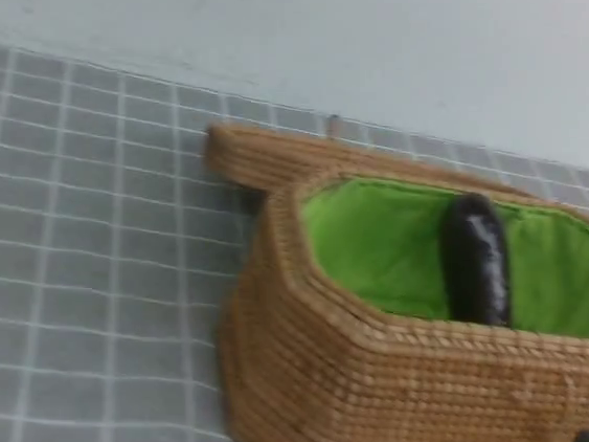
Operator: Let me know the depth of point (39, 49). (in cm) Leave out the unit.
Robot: 85.4
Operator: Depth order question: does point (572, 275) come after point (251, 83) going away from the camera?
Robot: No.
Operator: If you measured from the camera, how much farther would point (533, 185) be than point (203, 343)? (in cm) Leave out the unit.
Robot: 32.5
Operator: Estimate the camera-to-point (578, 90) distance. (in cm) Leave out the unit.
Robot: 94.7
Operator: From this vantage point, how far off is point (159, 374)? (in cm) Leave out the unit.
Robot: 58.3
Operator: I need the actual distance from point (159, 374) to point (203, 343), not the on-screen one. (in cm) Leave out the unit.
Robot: 4.4
